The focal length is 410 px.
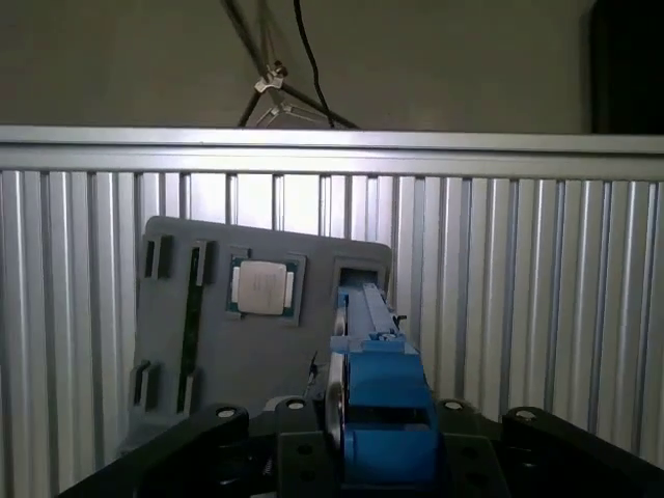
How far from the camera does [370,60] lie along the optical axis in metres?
1.102

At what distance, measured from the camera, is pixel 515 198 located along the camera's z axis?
13.63 inches

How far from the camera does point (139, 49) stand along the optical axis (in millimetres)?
1100

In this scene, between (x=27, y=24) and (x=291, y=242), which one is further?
(x=27, y=24)

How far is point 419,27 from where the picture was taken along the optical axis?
3.616 feet

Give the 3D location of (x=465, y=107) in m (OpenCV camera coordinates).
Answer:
(0.360, -0.394, 1.108)

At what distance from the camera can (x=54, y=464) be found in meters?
0.357

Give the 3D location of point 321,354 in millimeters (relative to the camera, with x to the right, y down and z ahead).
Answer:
(-11, 87, 342)

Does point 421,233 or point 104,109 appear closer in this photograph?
point 421,233

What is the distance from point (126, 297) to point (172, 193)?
9.8 cm

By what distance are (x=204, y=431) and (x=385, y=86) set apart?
1.138 m

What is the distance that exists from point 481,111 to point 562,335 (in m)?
0.910

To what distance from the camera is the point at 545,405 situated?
1.169 ft

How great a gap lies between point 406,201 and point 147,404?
0.889 ft

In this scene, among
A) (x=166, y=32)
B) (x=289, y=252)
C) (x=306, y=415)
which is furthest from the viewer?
(x=166, y=32)

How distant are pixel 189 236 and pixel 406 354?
0.882 ft

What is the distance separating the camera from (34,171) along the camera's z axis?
34.0cm

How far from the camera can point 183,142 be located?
0.339 metres

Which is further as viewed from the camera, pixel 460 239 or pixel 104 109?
pixel 104 109

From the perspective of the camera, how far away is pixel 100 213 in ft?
1.125

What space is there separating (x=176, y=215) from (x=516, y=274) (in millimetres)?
294

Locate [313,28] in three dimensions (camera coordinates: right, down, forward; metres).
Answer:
(-0.055, -0.606, 1.098)

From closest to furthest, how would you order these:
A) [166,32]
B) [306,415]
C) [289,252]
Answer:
1. [306,415]
2. [289,252]
3. [166,32]
